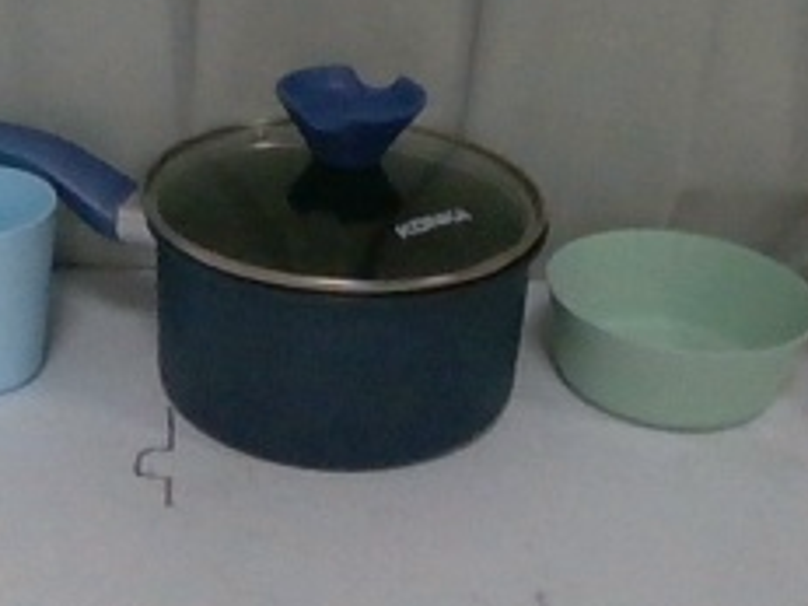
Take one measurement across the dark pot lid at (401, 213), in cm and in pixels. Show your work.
True size ≈ 16.4 cm
Endpoints: (144, 195), (542, 223)
Apparent size = sqrt((542 - 144)^2 + (223 - 195)^2) = 399 px
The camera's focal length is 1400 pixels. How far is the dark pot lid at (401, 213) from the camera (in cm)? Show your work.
Depth = focal length * true size / apparent size = 1400 * 16.4 / 399 = 57.5 cm
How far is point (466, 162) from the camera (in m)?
0.612
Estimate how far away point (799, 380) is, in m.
0.657
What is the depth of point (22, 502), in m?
0.561
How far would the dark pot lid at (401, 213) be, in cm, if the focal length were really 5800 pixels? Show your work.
Depth = focal length * true size / apparent size = 5800 * 16.4 / 399 = 238.4 cm
